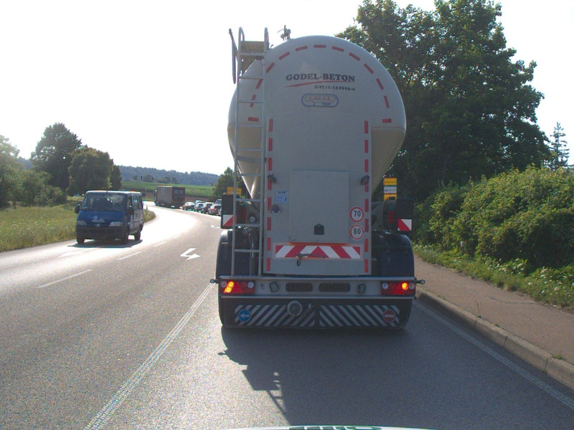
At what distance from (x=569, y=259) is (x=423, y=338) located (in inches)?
207

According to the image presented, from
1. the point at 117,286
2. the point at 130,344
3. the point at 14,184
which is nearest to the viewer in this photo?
the point at 130,344

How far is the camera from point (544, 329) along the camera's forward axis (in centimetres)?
700

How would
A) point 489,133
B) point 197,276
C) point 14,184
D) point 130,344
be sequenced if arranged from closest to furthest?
point 130,344 < point 197,276 < point 489,133 < point 14,184

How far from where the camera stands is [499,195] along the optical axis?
15.0 m

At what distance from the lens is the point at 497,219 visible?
1426cm

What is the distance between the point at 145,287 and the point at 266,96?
217 inches

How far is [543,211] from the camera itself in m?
11.6

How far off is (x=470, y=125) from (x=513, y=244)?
14055 mm

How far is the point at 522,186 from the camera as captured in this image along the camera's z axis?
14.0 metres

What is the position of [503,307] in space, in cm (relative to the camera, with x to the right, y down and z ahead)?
(330, 134, 874)

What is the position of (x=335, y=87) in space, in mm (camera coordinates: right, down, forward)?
(626, -1555, 7365)

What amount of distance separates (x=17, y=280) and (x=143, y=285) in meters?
2.81

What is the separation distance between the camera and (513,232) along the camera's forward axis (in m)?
12.7

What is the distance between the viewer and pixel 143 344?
261 inches

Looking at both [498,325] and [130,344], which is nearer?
[130,344]

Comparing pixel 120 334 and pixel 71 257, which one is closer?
pixel 120 334

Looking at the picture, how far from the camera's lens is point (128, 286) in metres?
11.6

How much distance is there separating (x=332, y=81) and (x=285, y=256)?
2.21 meters

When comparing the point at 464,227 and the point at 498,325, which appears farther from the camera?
the point at 464,227

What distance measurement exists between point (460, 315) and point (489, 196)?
8.12m

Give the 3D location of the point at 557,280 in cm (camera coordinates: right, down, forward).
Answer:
(496, 114, 1048)

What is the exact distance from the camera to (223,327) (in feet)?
24.9
